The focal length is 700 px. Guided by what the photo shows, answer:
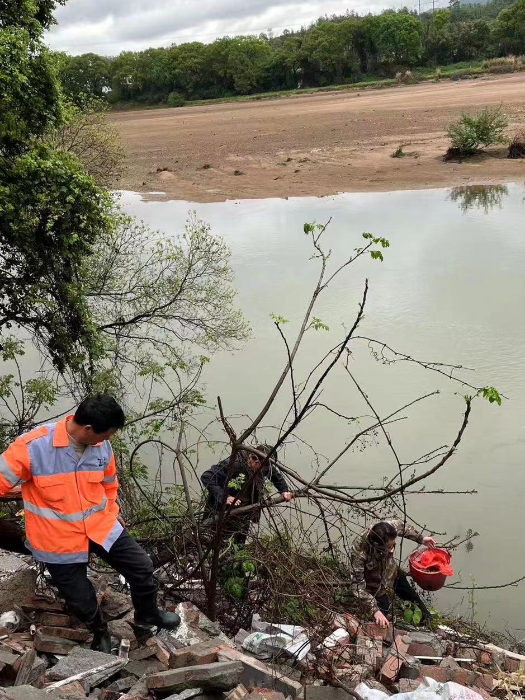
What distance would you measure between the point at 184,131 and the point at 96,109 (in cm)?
2283

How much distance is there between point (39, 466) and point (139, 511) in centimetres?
302

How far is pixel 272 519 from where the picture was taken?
5.07 meters

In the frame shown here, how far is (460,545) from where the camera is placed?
23.2ft

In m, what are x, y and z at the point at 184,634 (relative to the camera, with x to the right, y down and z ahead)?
(-0.46, 1.68, 4.08)

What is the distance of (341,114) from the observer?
3834 cm

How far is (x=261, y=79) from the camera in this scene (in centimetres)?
5912

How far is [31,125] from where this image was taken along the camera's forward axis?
25.9ft

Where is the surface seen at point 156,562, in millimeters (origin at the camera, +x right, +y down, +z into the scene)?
(-776, 1554, 5073)

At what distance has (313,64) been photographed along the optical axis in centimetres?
5823

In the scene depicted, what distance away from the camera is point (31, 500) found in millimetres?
3608

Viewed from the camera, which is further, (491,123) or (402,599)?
(491,123)

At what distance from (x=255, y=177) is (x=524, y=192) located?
987cm

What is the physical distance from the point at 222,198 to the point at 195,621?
68.5 ft

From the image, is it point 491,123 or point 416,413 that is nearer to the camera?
point 416,413

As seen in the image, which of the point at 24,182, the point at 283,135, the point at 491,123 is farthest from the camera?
the point at 283,135

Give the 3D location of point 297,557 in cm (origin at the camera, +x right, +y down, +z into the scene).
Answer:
(25, 151, 505)

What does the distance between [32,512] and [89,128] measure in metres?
11.4

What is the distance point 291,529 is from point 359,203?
1660 centimetres

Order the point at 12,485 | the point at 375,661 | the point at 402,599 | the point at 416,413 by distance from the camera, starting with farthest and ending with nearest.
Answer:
1. the point at 416,413
2. the point at 402,599
3. the point at 375,661
4. the point at 12,485

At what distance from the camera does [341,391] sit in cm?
1024

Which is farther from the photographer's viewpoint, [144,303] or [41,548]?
[144,303]

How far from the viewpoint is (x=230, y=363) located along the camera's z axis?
38.0 feet
